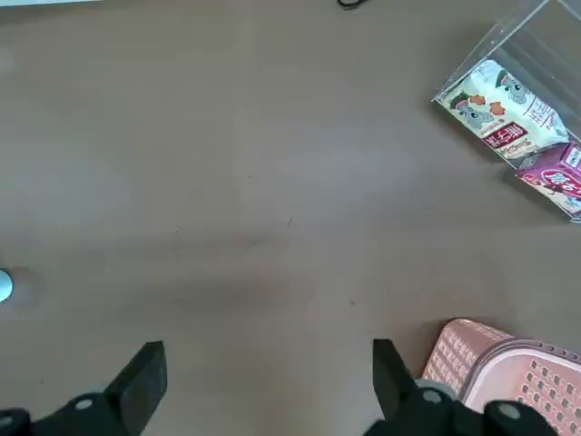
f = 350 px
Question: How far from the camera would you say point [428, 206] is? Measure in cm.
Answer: 59.2 cm.

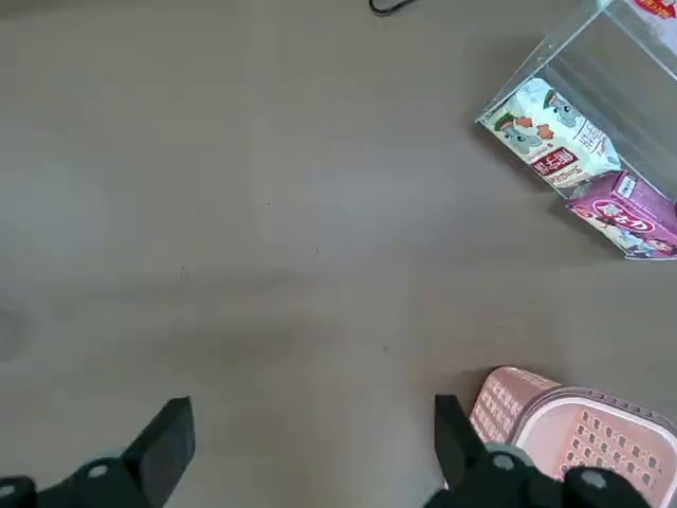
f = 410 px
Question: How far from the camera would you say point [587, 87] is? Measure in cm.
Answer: 50.2 cm.

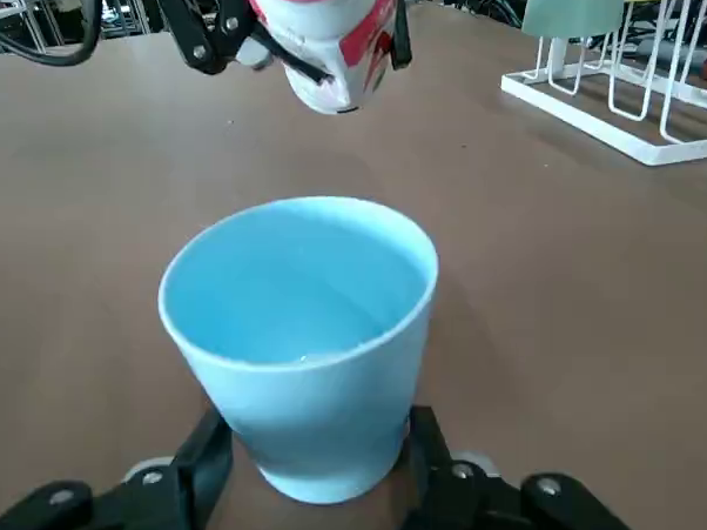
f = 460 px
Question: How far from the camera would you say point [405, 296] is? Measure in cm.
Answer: 15.1 cm.

